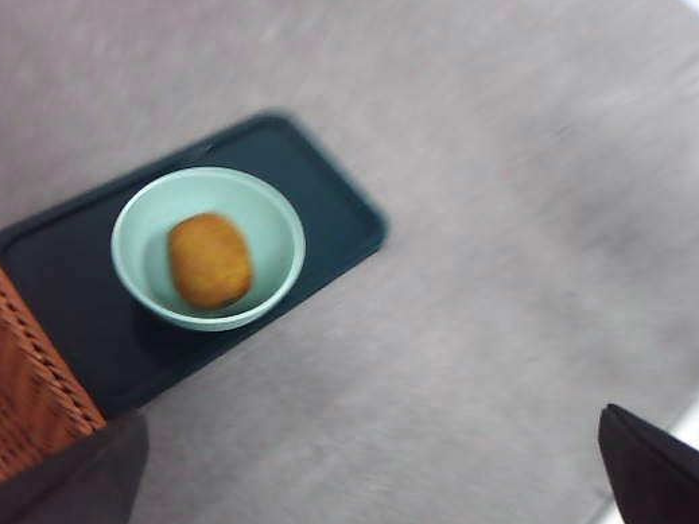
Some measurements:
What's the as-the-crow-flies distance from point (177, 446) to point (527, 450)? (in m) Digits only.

0.248

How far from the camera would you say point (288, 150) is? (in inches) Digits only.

21.3

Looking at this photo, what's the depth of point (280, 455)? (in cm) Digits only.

41.1

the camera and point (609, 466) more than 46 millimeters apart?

Yes

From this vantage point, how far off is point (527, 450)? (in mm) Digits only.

444

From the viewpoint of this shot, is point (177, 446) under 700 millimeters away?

Yes

